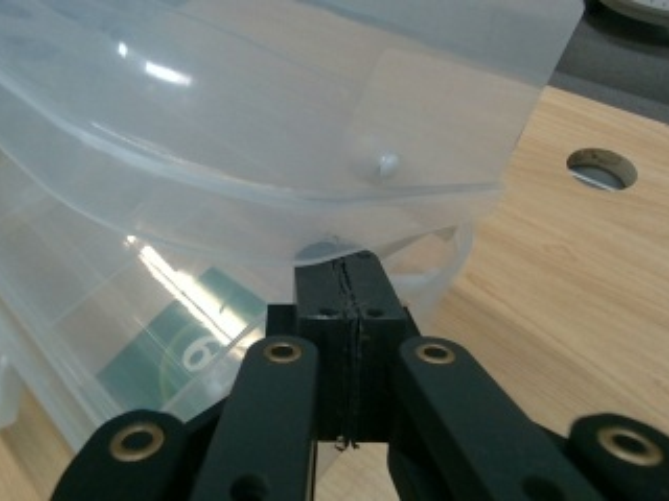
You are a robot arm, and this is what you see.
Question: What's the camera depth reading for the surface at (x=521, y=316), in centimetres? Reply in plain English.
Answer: That's 29.8 centimeters.

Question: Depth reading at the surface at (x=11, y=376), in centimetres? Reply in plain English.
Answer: The surface at (x=11, y=376) sits about 19.5 centimeters away.

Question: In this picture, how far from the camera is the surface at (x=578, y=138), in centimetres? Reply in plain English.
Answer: The surface at (x=578, y=138) sits about 40.2 centimeters away.

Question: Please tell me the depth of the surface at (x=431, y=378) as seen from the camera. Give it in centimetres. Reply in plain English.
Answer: Somewhere near 6.8 centimeters.

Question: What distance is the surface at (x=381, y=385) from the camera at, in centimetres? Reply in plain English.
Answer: 8.3 centimeters.

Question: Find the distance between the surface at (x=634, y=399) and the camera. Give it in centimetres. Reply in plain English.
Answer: Approximately 26.5 centimeters.

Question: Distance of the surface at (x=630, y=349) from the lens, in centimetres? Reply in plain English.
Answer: It's roughly 28.3 centimeters from the lens.

